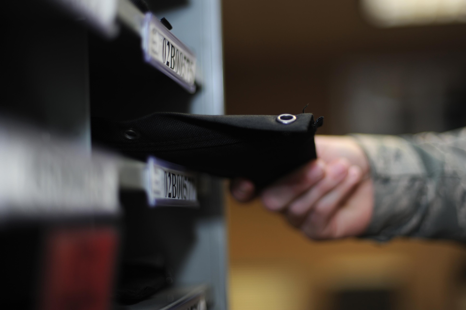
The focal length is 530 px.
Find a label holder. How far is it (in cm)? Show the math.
Pixel: (168, 54)
Endpoints: (144, 18), (195, 90)
Apparent size = sqrt((195 - 144)**2 + (90 - 18)**2) = 88 px
Physical size ~ 6.9 cm
Distance from the camera = focal length * physical size / apparent size = 530 * 6.9 / 88 = 41.6 cm
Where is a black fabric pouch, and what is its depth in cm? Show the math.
Pixel: (216, 142)
Endpoints: (93, 135), (313, 148)
Apparent size = sqrt((313 - 93)**2 + (148 - 135)**2) = 220 px
Physical size ~ 16.5 cm
Distance from the camera = focal length * physical size / apparent size = 530 * 16.5 / 220 = 39.8 cm
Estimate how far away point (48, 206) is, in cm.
28.8
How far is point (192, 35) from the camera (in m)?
0.525
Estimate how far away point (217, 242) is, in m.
0.535
